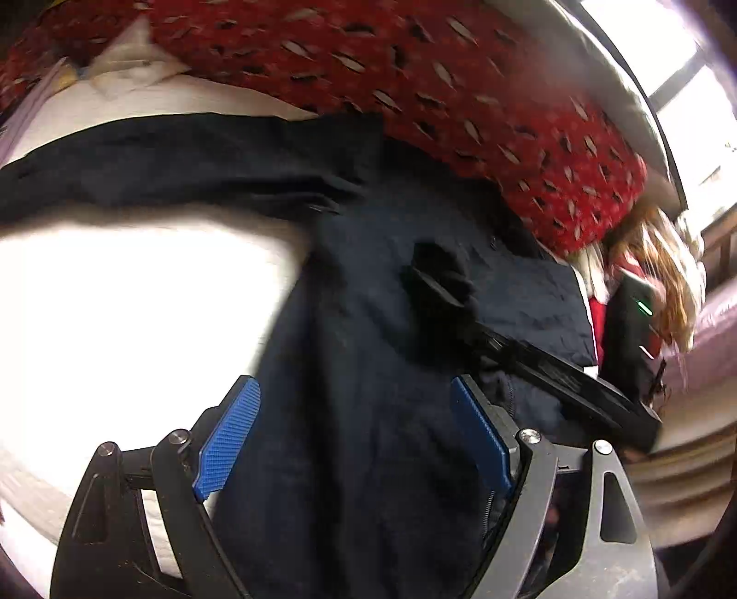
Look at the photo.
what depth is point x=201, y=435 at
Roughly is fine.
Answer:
7 cm.
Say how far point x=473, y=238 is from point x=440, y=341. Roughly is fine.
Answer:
15 cm.
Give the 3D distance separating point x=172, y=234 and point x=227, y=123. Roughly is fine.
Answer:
11 cm.
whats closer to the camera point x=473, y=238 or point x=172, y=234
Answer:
Point x=172, y=234.
